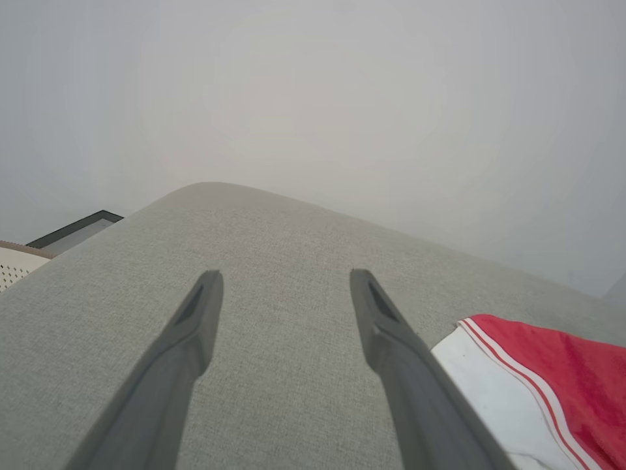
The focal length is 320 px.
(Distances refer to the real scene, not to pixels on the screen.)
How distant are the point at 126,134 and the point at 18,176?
0.280 m

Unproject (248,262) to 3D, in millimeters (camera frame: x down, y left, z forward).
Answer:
(31, 74, 358)

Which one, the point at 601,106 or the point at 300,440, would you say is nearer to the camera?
the point at 300,440

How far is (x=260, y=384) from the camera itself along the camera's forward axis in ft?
0.797

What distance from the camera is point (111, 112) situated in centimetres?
83.8

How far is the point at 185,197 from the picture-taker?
0.475 meters

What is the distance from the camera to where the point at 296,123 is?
739mm

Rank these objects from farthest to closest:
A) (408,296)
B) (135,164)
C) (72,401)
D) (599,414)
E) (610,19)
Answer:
(135,164) → (610,19) → (408,296) → (599,414) → (72,401)

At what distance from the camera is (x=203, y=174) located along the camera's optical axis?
0.863 m

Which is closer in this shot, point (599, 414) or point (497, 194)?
point (599, 414)

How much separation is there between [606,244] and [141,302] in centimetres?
91.6

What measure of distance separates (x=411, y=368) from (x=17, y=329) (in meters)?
0.301

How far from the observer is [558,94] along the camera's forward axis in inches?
23.94

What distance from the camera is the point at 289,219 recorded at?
1.546ft

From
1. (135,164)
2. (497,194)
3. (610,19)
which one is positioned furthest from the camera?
(135,164)

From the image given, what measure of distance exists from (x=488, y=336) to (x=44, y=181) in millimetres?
1026

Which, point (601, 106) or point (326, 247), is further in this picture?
point (601, 106)

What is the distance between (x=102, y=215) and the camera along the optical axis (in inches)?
40.38

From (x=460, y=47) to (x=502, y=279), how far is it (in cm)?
43.4

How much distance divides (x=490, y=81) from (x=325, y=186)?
0.397 m

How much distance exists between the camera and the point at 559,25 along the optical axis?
0.552 m

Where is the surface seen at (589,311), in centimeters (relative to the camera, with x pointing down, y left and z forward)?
(10.2, -37.2, 44.8)

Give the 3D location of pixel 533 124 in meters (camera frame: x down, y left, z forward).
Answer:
(-0.216, -0.430, 0.642)
